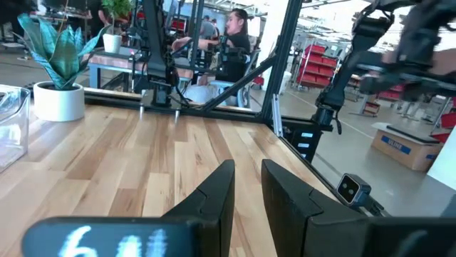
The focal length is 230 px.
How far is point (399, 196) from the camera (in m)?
2.367
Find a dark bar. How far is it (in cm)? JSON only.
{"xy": [211, 104], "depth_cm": 76.9}
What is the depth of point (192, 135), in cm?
61.4
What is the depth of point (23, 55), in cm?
426.6
